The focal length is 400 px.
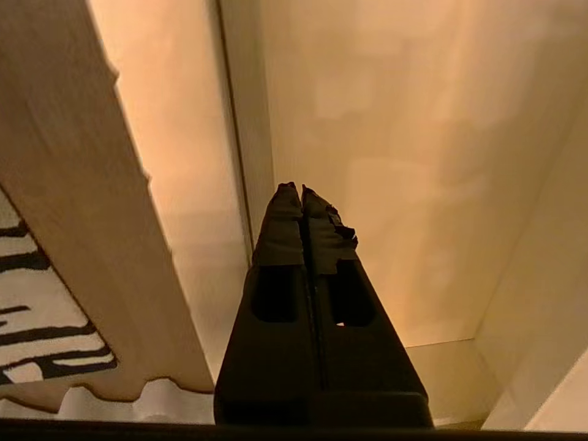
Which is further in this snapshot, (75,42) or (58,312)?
(58,312)

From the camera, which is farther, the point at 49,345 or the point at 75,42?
the point at 49,345

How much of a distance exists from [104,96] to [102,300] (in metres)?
0.381

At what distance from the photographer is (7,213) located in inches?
21.03

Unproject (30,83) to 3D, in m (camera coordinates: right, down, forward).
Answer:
(-0.312, -0.162, 0.440)

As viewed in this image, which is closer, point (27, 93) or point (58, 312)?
point (27, 93)

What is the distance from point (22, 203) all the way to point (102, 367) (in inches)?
17.01

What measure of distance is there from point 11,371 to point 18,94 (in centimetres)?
60.7

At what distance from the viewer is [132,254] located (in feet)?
2.063

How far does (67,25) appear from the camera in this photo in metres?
0.413

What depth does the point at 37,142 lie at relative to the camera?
483mm

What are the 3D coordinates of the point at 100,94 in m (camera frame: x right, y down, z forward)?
(-0.238, -0.155, 0.465)

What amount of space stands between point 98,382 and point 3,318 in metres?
0.269

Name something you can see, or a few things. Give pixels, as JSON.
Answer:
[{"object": "bare drawer floor", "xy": [389, 154]}]

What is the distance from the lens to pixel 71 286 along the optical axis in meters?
0.647

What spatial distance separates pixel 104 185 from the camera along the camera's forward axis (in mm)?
541

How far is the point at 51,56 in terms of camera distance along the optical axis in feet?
1.403

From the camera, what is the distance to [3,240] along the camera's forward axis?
0.559 meters
